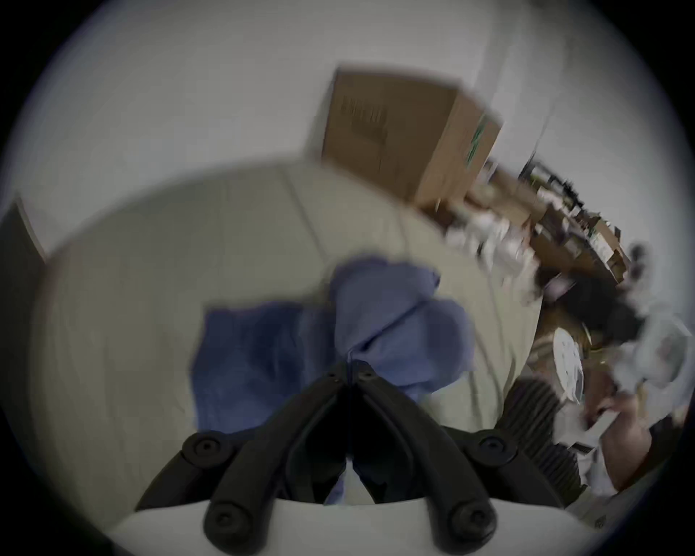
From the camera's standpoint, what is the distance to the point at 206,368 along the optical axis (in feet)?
0.71

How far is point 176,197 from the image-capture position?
40.6 cm

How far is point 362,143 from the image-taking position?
715 mm

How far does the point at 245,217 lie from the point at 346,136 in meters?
0.63

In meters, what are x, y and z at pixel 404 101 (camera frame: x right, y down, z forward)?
(0.185, -0.585, 0.494)

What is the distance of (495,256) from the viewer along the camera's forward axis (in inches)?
22.15

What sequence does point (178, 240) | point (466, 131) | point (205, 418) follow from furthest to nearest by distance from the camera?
point (466, 131)
point (178, 240)
point (205, 418)

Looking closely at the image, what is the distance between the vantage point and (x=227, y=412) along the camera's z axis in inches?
7.49

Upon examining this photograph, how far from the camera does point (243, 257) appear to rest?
343mm

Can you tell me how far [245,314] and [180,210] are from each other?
35.5 centimetres

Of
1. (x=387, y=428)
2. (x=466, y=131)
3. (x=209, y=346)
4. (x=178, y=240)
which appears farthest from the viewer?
(x=466, y=131)

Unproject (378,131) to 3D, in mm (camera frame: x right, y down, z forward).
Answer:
(112, -545, 633)

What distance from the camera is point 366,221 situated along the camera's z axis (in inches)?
19.57

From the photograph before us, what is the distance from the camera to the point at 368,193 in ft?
1.97

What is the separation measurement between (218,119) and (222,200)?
0.45 meters

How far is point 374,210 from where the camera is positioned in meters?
0.54

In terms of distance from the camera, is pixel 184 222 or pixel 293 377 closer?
pixel 293 377

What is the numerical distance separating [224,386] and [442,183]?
0.87 m

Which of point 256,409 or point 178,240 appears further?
point 178,240

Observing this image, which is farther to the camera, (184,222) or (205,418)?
(184,222)

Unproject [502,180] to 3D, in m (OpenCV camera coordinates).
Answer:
(1.115, -0.711, 1.098)

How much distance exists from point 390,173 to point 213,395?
30.88 inches

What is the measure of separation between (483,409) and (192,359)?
481 mm
